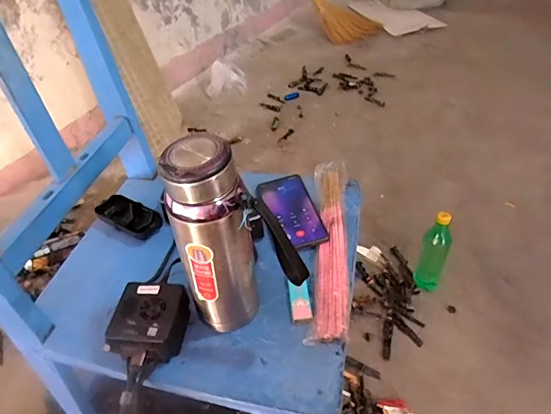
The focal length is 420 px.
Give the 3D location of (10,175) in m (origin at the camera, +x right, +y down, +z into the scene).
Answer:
(-0.758, -0.088, 1.209)

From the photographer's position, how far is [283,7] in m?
1.96

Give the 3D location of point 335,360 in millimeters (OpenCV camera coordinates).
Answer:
(68, 173, 476)

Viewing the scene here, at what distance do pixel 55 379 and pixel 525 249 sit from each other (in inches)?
41.17

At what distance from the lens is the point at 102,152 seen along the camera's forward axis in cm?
60.1

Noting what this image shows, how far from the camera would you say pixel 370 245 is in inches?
44.08

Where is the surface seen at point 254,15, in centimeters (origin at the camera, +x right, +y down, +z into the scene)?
(-9.0, -83.6, 184.8)

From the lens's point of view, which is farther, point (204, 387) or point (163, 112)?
point (163, 112)

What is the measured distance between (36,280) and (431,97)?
1.28m

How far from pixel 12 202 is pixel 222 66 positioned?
84.9 centimetres

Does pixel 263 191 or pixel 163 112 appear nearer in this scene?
pixel 263 191

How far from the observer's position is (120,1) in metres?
1.25

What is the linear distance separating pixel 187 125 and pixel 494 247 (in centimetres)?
104.3

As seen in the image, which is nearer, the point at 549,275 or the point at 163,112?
the point at 549,275

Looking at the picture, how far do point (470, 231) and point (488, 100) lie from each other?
1.574ft

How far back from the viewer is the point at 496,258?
1.04 metres

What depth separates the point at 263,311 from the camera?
1.754 feet

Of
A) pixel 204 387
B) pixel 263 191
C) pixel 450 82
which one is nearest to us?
pixel 204 387

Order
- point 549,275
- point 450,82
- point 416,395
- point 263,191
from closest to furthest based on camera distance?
point 263,191 → point 416,395 → point 549,275 → point 450,82

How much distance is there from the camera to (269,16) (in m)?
1.92

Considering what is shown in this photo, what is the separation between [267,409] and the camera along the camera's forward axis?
1.450 ft

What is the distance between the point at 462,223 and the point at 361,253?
10.92 inches

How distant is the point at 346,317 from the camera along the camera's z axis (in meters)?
0.50
